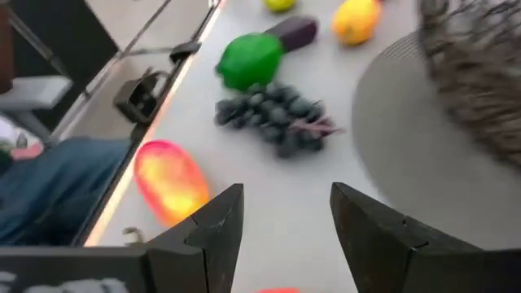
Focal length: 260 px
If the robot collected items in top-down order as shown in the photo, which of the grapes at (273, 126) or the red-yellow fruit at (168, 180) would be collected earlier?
the grapes
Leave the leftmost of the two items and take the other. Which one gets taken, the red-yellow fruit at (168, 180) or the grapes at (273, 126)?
the grapes
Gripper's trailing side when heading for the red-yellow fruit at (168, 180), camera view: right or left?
right
